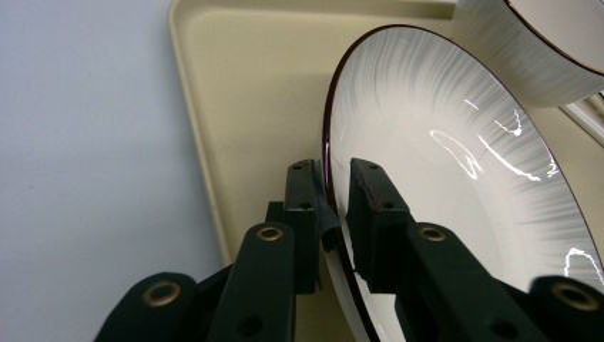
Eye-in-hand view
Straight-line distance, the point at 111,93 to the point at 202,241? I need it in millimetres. 108 millimetres
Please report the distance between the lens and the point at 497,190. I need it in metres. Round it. Approximately 0.23 metres.
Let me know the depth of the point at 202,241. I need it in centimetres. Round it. It's 17 centimetres away.
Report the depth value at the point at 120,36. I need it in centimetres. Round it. Its depth is about 21 centimetres.
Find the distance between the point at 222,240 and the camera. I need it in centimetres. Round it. Approximately 16 centimetres.
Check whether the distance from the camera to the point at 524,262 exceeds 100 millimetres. yes
